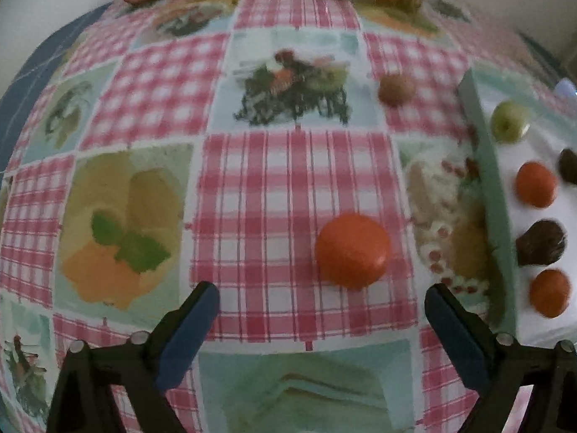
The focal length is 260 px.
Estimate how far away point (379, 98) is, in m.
0.181
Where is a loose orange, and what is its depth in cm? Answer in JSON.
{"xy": [353, 256], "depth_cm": 11.1}
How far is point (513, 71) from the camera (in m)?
0.232
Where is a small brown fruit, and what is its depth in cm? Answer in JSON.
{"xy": [396, 90], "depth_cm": 16.8}
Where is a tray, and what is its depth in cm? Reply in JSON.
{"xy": [489, 183], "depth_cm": 14.8}
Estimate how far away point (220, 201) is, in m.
0.139
